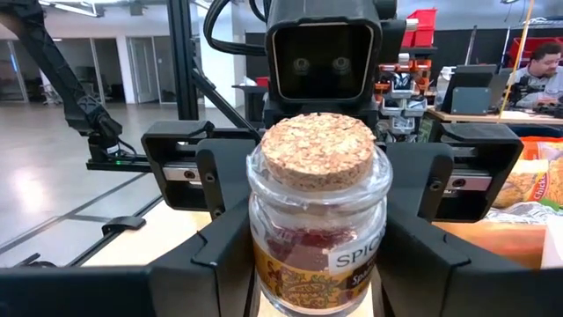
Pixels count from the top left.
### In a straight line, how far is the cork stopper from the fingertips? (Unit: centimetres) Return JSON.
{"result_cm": 3.9}

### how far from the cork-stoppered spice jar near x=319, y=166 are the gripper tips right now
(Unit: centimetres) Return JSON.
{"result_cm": 4.3}

